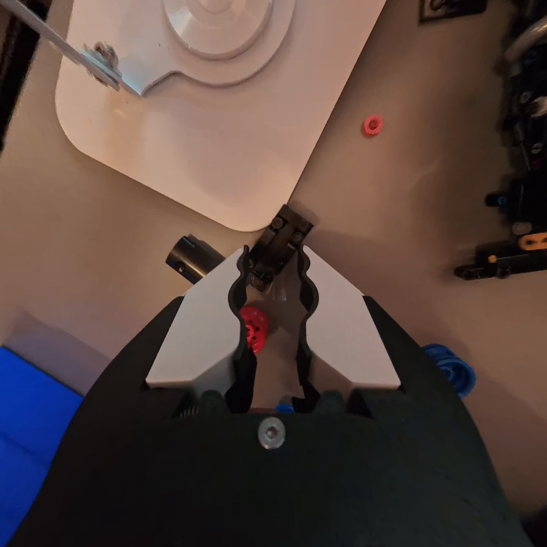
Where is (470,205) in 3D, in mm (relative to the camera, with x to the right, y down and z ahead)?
(125, -43, 146)

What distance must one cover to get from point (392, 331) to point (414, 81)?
0.492ft

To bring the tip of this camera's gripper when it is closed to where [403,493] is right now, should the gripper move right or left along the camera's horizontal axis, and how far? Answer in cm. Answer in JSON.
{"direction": "right", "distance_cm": 2.3}

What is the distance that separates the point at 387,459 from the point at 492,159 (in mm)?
179

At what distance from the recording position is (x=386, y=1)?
0.128m

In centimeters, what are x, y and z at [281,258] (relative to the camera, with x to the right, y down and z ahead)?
(0.6, -1.0, 15.1)

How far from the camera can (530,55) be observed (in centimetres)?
10.7

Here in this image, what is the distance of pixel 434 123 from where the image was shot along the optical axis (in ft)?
0.453

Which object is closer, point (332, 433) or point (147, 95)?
point (332, 433)

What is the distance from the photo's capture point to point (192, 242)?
16.2 cm

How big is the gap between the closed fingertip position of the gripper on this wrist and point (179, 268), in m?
0.069

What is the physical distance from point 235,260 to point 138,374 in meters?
0.065

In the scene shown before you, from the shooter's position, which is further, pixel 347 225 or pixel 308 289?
pixel 347 225

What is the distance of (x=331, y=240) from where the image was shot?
159 millimetres

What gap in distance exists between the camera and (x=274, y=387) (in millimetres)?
188

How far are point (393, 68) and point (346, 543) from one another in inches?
7.81

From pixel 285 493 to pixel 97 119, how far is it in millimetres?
217

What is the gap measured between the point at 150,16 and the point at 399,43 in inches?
5.70

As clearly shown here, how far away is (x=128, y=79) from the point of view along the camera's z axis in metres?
0.141

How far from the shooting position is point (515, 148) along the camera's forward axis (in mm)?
136

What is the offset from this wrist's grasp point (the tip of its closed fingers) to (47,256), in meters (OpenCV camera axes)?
(-0.180, 0.002, 0.031)

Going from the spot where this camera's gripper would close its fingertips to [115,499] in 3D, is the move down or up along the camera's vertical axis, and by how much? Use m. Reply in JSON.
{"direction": "down", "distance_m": 0.055}

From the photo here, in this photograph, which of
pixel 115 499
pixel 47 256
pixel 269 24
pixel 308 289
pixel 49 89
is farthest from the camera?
pixel 47 256

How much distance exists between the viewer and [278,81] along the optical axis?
0.138 meters

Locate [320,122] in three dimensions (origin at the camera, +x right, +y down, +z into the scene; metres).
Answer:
(0.029, -0.093, 0.141)

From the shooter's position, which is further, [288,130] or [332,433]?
[288,130]

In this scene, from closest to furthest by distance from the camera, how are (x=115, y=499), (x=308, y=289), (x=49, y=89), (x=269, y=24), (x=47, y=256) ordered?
(x=115, y=499) → (x=308, y=289) → (x=269, y=24) → (x=49, y=89) → (x=47, y=256)
